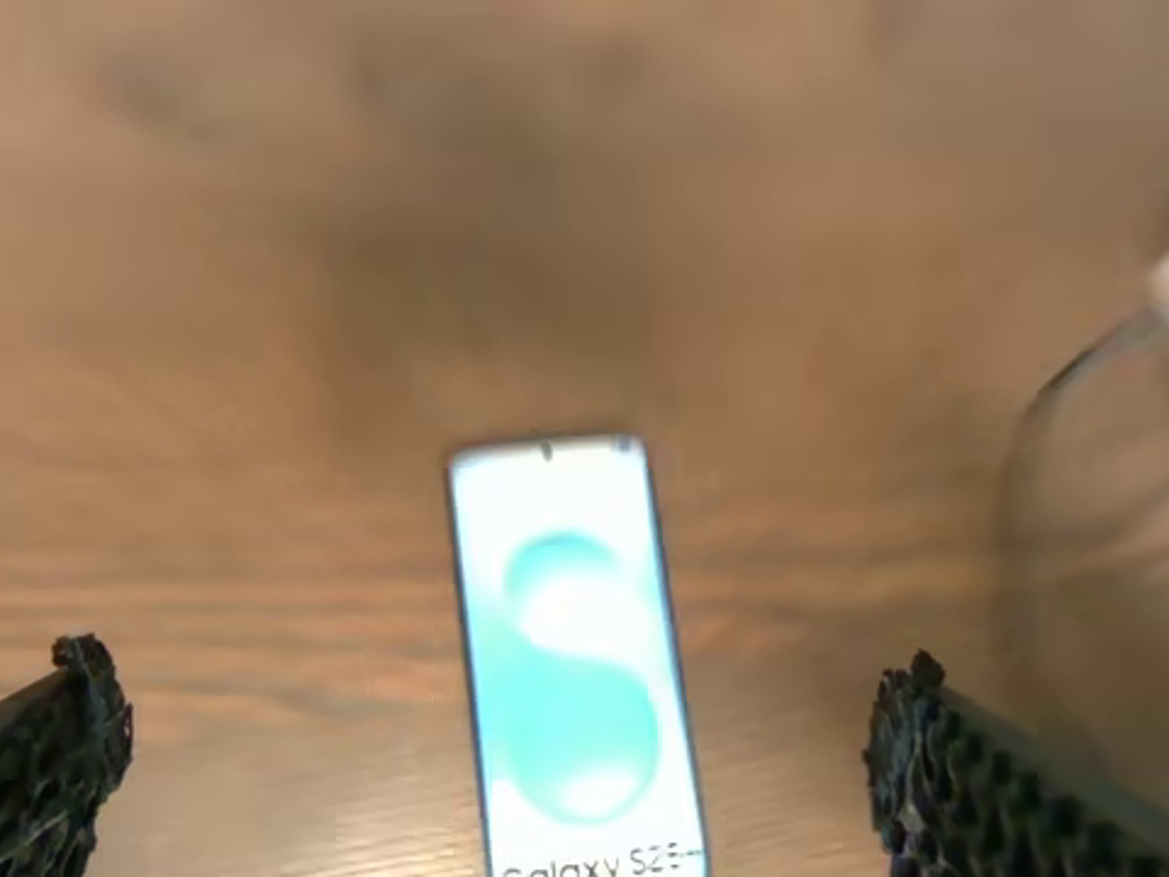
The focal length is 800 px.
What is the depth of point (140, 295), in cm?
28.3
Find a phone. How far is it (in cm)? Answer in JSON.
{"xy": [593, 807], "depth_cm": 26.1}
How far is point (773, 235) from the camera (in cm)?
32.0
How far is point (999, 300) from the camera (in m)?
0.33
